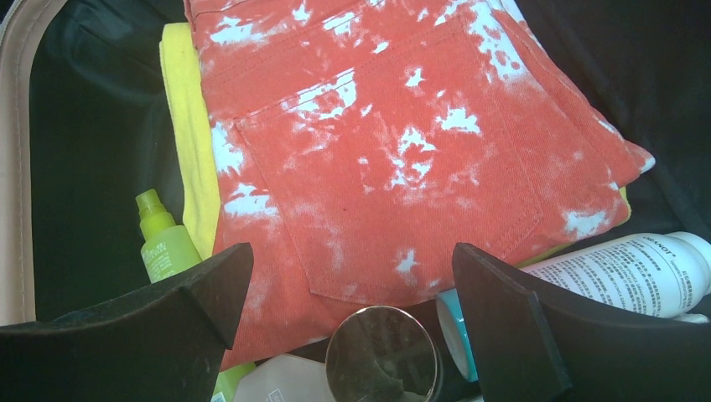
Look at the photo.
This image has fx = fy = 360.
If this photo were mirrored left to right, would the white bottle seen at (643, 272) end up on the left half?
yes
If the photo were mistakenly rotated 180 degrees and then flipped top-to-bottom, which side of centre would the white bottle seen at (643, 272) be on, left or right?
left
